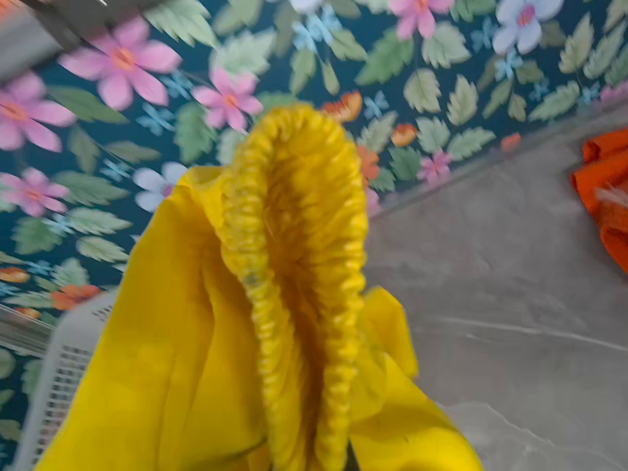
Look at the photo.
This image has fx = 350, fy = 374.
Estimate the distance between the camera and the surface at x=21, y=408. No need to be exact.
Roughly 56 cm from the viewpoint.
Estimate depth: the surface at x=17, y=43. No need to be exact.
Around 30 cm.
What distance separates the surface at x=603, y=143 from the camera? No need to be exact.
Close to 48 cm.
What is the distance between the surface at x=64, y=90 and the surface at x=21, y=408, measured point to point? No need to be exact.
They're about 50 cm apart.
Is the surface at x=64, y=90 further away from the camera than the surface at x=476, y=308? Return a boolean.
False
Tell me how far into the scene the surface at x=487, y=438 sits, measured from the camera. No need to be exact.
I'd say 37 cm.
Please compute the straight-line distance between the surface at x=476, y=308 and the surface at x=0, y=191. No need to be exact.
The distance is about 60 cm.
